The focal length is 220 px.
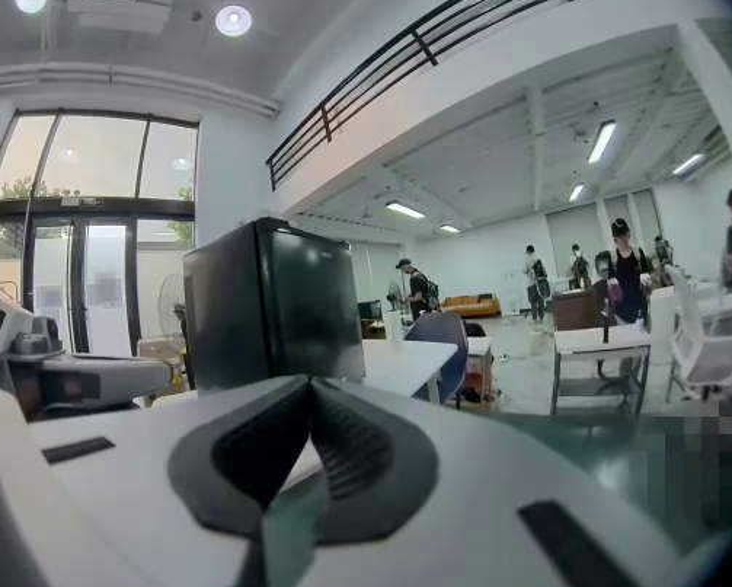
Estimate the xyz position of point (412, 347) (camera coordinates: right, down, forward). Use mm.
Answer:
(237, 270, 1117)

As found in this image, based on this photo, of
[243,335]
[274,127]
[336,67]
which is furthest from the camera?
[274,127]

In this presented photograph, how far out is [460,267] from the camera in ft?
20.886

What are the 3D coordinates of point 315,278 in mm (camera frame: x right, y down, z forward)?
(-120, -34, 509)

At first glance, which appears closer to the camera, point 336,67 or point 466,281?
point 336,67

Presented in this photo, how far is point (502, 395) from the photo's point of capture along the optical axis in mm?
2177

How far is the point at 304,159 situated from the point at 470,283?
547.3 cm

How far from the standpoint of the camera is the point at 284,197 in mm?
2998

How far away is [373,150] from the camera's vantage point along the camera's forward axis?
195.8 centimetres

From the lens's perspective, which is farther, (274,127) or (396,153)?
(274,127)

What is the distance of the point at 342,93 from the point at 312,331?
3.214 metres

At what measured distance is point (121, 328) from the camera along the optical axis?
1781 mm

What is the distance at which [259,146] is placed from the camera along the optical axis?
3257 mm

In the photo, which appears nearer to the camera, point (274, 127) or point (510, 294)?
point (274, 127)

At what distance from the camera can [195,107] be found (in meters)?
2.236

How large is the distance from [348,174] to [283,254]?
7.692 ft

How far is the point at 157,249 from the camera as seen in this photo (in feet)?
7.307

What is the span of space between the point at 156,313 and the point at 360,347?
10.553ft

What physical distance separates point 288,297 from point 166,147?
14.005ft

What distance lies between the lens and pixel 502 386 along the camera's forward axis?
2.357 meters

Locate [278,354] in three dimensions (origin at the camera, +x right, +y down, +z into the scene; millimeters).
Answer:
(-161, 119, 387)

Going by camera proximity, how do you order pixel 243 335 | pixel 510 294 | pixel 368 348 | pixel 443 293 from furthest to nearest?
pixel 443 293, pixel 510 294, pixel 368 348, pixel 243 335

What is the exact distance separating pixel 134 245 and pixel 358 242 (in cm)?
440.2
